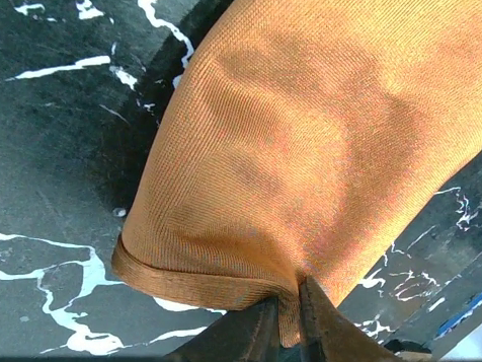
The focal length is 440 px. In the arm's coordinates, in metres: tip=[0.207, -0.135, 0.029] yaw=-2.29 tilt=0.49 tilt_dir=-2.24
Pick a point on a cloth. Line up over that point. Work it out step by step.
Cloth: pixel (357, 79)
Going straight down, the gripper lands at: (268, 248)
Gap right in the picture ~ 0.021 m
Gap up in the picture ~ 0.069 m
Picture right, in the arm's axes = (cos(yaw), sin(yaw)) = (cos(-2.29), sin(-2.29)) = (-0.659, -0.752)
Picture up, in the arm's axes = (-sin(yaw), cos(yaw)) = (0.752, -0.659)
Move = gap right * picture right + gap up * picture up = 0.021 * (-0.659, -0.752) + 0.069 * (0.752, -0.659) = (0.038, -0.061) m
Goal = tip + move = (0.207, -0.135) + (0.038, -0.061) = (0.245, -0.196) m
Length of the move = sqrt(0.038**2 + (-0.061)**2) = 0.072 m
Lined up before the move (within 0.02 m)? 0.072 >= 0.02, so no
